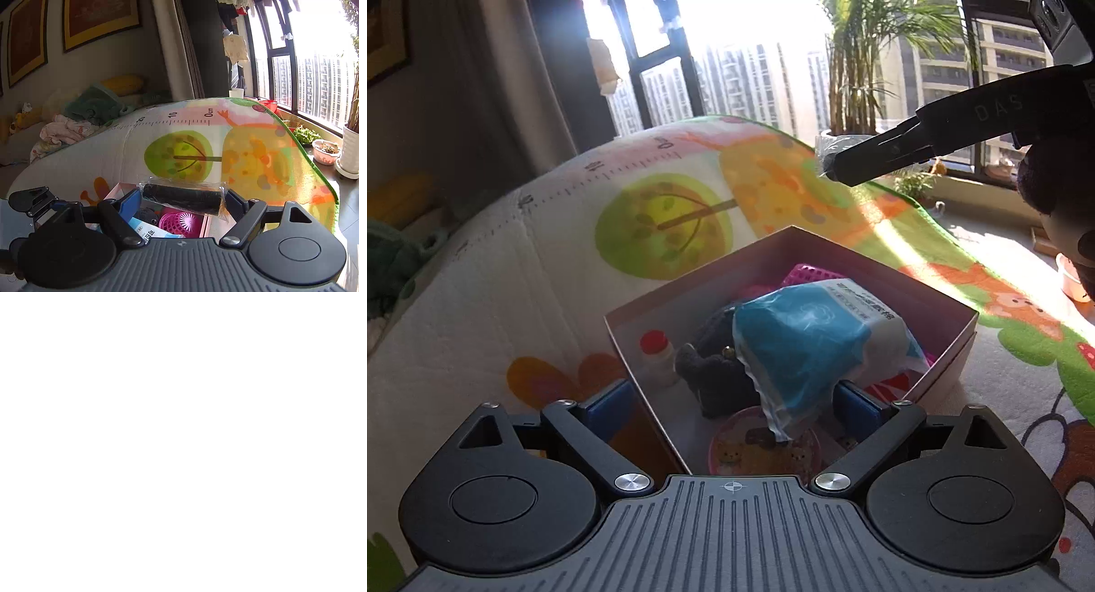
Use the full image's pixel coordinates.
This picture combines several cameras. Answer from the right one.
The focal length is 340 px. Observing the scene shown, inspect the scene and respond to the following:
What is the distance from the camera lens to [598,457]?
2.70 inches

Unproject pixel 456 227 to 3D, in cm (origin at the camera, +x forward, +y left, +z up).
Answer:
(56.2, 61.2, 16.2)

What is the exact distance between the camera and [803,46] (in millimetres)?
1657

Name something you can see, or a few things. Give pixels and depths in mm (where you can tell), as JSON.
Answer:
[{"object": "box", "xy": [954, 336]}, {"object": "blue pack", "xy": [803, 345], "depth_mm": 145}]

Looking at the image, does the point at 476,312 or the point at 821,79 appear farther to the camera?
the point at 821,79

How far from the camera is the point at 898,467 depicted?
6.3cm

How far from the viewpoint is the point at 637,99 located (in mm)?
2684

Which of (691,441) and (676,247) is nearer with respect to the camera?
(691,441)

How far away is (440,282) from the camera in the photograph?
0.257 metres

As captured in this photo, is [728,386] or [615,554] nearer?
[615,554]

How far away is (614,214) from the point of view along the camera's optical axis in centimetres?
34.3

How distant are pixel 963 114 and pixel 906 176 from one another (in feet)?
5.634

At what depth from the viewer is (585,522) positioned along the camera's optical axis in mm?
47

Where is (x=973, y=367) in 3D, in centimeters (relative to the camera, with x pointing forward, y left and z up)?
(22.2, -19.7, -5.4)

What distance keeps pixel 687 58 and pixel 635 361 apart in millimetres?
2629

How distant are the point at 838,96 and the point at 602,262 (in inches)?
62.47

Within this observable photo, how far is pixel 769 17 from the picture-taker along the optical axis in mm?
1628

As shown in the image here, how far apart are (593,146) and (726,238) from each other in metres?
0.640
